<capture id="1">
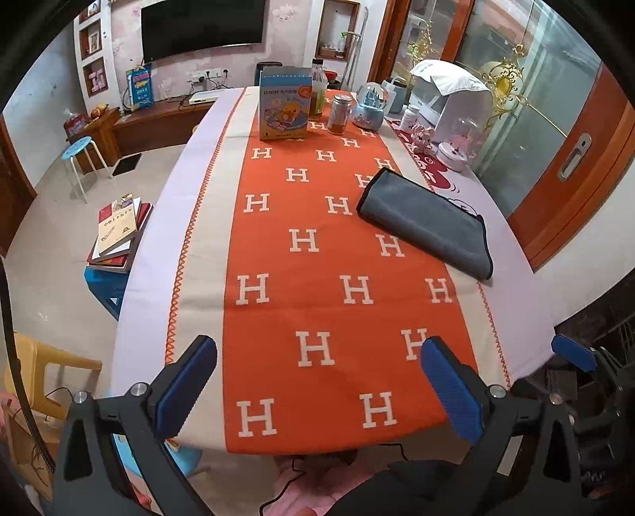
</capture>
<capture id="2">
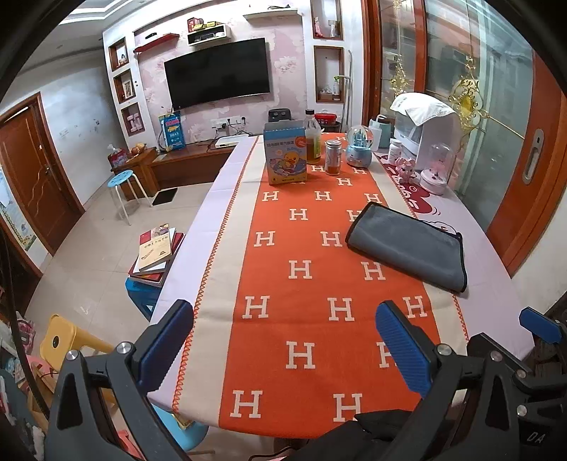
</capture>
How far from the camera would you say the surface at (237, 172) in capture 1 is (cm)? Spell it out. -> Forty-seven centimetres
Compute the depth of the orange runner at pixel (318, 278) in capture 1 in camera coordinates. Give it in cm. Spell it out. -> Thirty-six centimetres
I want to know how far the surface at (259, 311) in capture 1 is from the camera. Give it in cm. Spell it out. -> Thirty-two centimetres
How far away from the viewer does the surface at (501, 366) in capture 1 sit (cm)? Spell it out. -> Thirty-one centimetres
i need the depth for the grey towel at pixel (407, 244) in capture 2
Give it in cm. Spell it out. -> Forty-four centimetres
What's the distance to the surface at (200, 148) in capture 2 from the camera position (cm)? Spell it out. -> Two hundred nine centimetres
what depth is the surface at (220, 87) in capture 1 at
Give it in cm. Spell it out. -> One hundred sixty-four centimetres
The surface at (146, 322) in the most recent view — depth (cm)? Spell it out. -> One hundred fourteen centimetres
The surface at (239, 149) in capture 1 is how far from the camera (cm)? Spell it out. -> Fifty-one centimetres
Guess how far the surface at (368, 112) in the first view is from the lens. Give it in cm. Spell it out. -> Sixty-one centimetres
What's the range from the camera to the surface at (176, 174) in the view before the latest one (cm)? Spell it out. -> Forty-five centimetres
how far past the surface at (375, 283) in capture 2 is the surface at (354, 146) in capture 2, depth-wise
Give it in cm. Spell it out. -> Thirty centimetres
